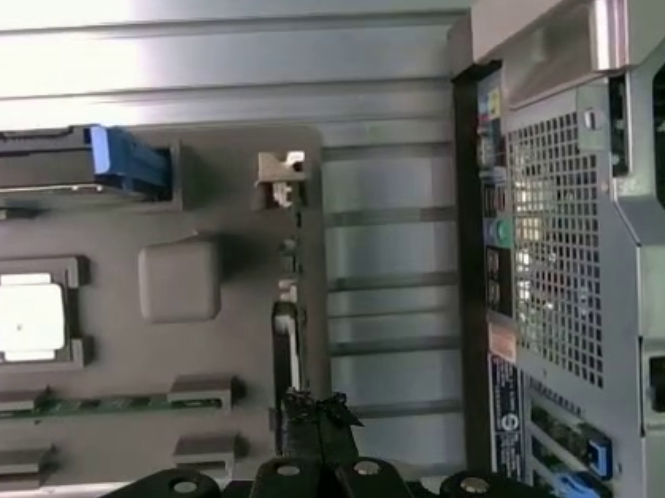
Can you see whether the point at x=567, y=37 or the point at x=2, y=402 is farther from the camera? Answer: The point at x=2, y=402.
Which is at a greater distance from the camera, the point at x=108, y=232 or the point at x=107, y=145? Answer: The point at x=108, y=232.
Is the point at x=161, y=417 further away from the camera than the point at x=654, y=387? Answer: Yes.
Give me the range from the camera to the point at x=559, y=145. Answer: About 27.4 cm.
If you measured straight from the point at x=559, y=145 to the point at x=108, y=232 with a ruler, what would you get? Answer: About 24.6 cm.
